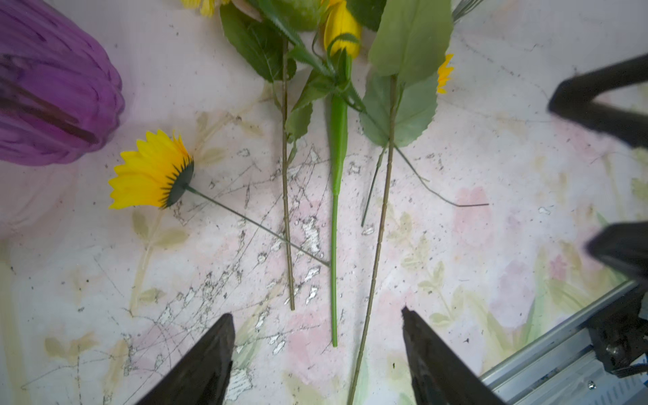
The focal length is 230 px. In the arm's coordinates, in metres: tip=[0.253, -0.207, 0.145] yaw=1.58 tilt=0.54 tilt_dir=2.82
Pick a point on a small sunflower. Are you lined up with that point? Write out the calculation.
Small sunflower: at (151, 172)
Where the gripper would land: (294, 257)
Offset right in the picture ≈ -0.105 m
Offset up in the picture ≈ 0.070 m
Picture right, in the arm's axes = (cos(yaw), sin(yaw)) = (cos(1.58), sin(1.58)) = (-0.009, 1.000)
Picture up, in the arm's axes = (-sin(yaw), cos(yaw)) = (-1.000, -0.009)
Move = offset right · picture right + offset up · picture up = -0.105 · (-0.009, 1.000) + 0.070 · (-1.000, -0.009) = (-0.069, -0.106) m
New position = tip + move = (0.253, -0.207) + (-0.069, -0.106) = (0.184, -0.313) m
Distance to move = √((-0.069)² + (-0.106)²) = 0.126 m
Lined up (within 0.02 m)? 0.126 ≥ 0.02, so no
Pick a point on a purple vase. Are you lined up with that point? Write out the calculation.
Purple vase: at (53, 87)
Where the gripper would land: (294, 257)
Offset right in the picture ≈ -0.152 m
Offset up in the picture ≈ 0.115 m
Picture right, in the arm's axes = (cos(yaw), sin(yaw)) = (cos(1.58), sin(1.58)) = (-0.009, 1.000)
Picture up, in the arm's axes = (-sin(yaw), cos(yaw)) = (-1.000, -0.009)
Move = offset right · picture right + offset up · picture up = -0.152 · (-0.009, 1.000) + 0.115 · (-1.000, -0.009) = (-0.114, -0.153) m
New position = tip + move = (0.253, -0.207) + (-0.114, -0.153) = (0.139, -0.360) m
Distance to move = √((-0.114)² + (-0.153)²) = 0.191 m
Lined up (within 0.02 m)? 0.191 ≥ 0.02, so no
